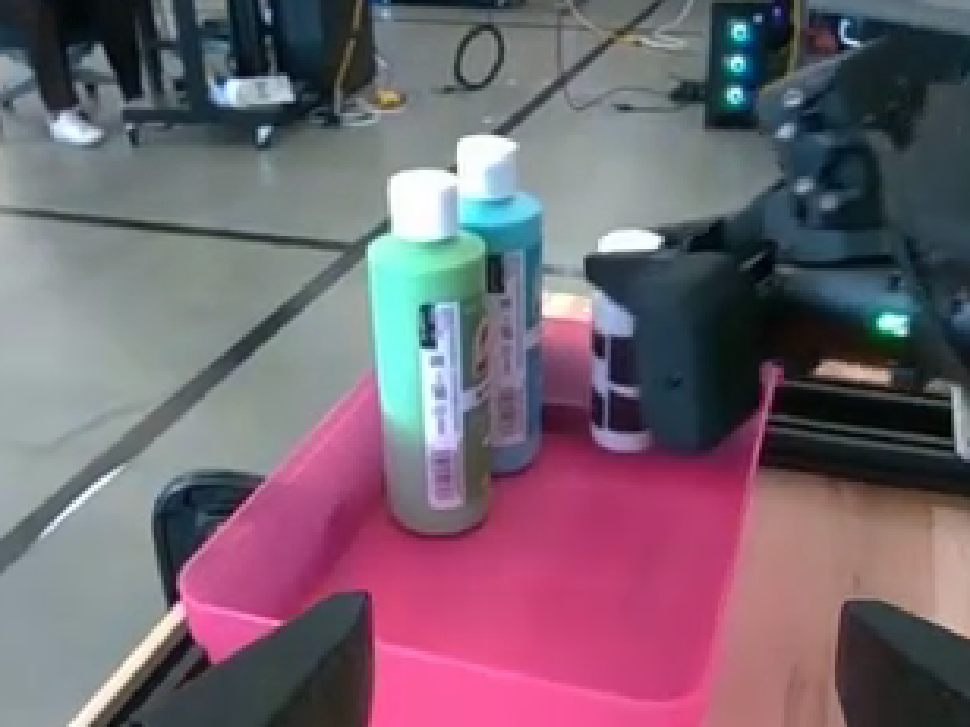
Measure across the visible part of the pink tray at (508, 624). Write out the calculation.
Real span ≈ 20.7 cm
Edges: (240, 501), (727, 602)
Span in the image = √((727 − 240)² + (602 − 501)²) = 497 px
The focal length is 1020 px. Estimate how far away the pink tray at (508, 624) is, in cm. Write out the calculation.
Depth = focal length × real span ÷ span in the image = 1020 × 20.7 ÷ 497 = 42.5 cm
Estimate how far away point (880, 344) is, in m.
0.354
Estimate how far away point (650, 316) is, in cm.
33.3
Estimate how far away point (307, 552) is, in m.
0.437
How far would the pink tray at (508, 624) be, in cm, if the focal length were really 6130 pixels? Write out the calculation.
Depth = focal length × real span ÷ span in the image = 6130 × 20.7 ÷ 497 = 255.3 cm
